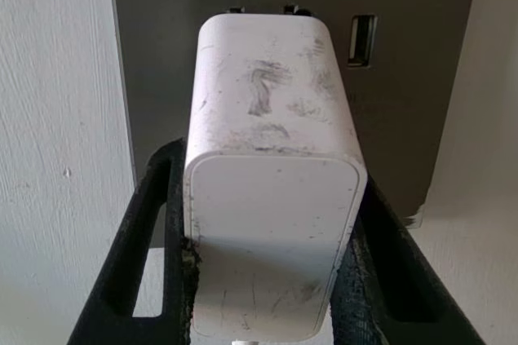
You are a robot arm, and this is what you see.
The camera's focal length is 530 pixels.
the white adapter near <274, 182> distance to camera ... 9 cm
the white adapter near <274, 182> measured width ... 3 cm
